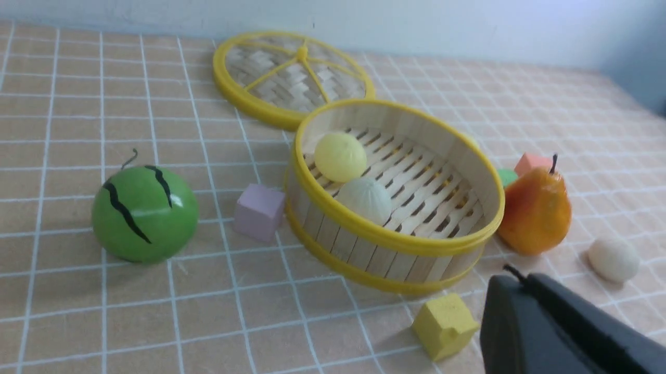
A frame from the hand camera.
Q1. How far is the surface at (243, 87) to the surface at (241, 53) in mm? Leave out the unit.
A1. 61

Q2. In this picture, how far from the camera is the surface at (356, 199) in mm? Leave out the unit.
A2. 404

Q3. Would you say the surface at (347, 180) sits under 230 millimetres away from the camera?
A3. No

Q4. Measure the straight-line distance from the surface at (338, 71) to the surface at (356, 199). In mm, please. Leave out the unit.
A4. 268

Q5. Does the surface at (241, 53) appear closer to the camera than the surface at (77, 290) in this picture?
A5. No

